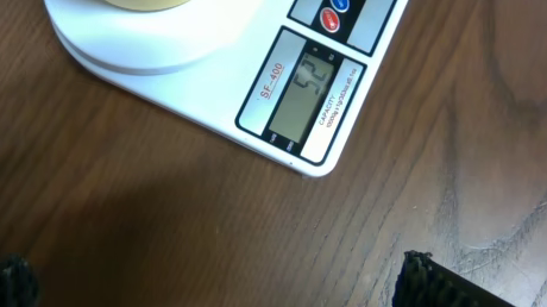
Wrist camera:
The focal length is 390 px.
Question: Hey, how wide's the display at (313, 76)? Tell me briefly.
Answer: The width across the display at (313, 76) works out to 2.0 centimetres.

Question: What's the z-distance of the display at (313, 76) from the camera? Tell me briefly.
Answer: The estimated depth of the display at (313, 76) from the camera is 22.4 centimetres.

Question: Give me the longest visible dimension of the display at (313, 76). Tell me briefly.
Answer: Judging from the image, the display at (313, 76) is about 5.0 centimetres long.

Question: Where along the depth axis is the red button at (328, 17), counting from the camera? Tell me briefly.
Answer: From where the picture was taken, the red button at (328, 17) is about 23.0 centimetres away.

